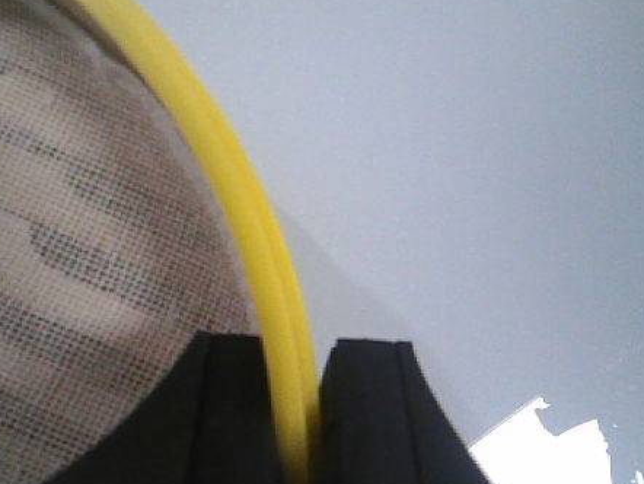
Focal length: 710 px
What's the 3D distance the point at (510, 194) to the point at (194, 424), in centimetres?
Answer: roughly 18.2 centimetres
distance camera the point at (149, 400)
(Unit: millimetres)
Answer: Approximately 93 millimetres.
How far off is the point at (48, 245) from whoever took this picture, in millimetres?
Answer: 151 millimetres, roughly.
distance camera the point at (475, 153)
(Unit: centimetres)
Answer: Estimated at 24.7 centimetres.
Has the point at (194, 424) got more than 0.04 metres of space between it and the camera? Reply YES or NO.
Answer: YES
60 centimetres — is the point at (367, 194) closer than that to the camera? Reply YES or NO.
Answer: YES
